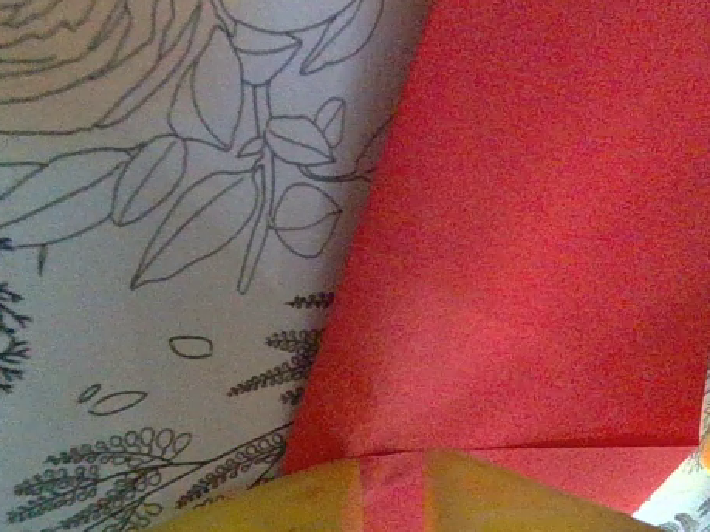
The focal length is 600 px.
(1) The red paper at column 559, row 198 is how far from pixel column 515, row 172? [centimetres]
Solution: 1.1cm.
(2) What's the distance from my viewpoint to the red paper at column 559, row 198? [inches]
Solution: 3.7in.
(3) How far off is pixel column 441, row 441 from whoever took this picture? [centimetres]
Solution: 9.8cm.
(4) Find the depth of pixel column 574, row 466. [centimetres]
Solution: 11.8cm.
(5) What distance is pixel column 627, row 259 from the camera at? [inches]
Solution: 4.2in.
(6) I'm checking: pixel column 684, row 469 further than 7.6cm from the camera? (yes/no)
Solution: Yes.
